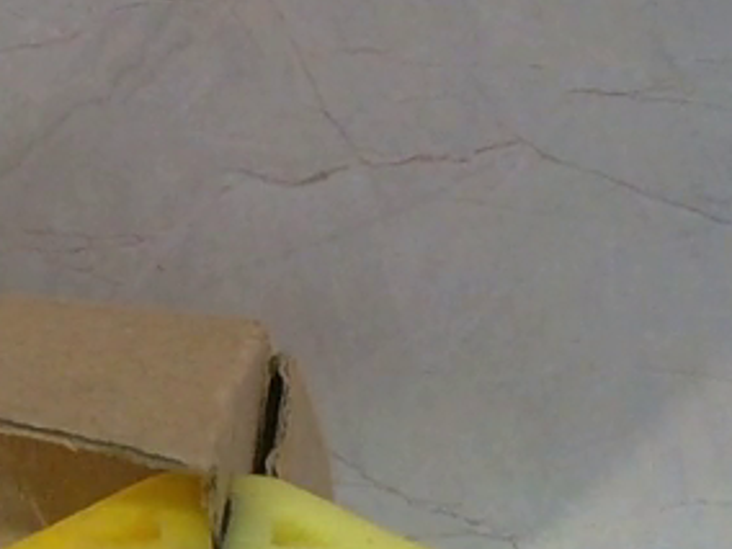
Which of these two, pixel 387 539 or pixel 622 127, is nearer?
pixel 387 539

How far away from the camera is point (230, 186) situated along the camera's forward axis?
24.1 centimetres

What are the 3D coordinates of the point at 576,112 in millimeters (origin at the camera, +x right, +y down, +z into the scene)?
(46, -37, 234)

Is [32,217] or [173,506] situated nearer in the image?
[173,506]

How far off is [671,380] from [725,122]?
0.186 feet

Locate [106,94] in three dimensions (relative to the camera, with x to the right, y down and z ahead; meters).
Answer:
(-0.064, -0.045, 0.244)

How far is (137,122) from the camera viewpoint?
0.244 metres

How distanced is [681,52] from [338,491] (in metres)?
0.124

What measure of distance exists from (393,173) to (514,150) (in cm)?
2.7

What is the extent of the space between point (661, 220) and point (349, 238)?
6.8 centimetres

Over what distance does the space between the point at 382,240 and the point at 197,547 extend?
0.163 metres

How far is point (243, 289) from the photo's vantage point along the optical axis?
0.787 ft

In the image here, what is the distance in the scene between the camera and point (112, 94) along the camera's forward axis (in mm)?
244

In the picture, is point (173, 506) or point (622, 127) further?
point (622, 127)

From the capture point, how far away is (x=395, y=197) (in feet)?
0.779

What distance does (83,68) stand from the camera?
0.804 ft

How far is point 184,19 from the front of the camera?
0.243 metres

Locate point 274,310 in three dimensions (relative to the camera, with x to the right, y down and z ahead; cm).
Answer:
(-2.2, 0.8, 23.9)

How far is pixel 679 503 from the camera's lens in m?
0.231

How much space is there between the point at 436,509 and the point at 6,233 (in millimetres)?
122

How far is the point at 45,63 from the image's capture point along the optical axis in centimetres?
24.6
